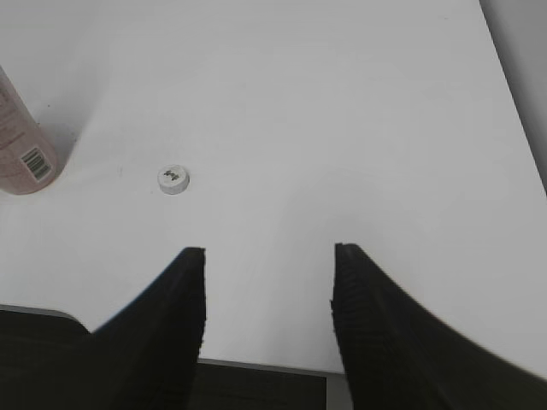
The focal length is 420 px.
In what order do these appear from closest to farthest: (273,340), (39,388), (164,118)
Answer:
(39,388) → (273,340) → (164,118)

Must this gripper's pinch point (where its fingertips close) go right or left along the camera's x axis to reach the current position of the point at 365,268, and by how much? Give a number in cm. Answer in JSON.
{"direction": "right", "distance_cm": 2.3}

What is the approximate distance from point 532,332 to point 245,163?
295mm

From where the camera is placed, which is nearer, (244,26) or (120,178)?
(120,178)

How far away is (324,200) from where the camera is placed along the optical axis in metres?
0.41

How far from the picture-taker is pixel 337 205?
0.41 m

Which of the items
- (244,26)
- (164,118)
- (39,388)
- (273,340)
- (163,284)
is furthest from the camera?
(244,26)

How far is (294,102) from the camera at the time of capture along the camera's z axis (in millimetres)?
493

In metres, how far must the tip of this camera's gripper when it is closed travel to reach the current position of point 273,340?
0.23

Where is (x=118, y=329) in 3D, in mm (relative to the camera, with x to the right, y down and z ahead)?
(-29, 26, 78)

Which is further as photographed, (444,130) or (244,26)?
(244,26)

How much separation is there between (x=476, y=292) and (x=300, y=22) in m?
0.42

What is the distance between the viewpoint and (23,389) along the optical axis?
0.198ft

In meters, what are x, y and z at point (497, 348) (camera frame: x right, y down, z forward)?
(0.175, 0.125, 0.334)

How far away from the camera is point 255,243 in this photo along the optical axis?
38.2 centimetres

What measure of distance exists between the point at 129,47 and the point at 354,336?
0.54 m

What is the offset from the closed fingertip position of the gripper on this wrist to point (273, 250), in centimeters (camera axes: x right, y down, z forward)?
(0.0, 3.0, 25.7)

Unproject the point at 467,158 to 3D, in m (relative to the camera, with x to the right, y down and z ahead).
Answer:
(0.205, -0.033, 0.449)

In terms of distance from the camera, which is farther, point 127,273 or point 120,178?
point 120,178

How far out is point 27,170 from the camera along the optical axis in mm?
388

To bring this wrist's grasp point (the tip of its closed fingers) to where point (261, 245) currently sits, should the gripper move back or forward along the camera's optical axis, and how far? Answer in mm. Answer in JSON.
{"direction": "forward", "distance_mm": 260}

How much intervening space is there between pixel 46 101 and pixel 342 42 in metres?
0.37

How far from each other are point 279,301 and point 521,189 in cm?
27.4

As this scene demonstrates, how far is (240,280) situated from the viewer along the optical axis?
0.36 m

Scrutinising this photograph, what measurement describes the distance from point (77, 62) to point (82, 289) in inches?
12.01

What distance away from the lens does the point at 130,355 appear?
0.228 feet

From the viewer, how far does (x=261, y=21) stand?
23.09 inches
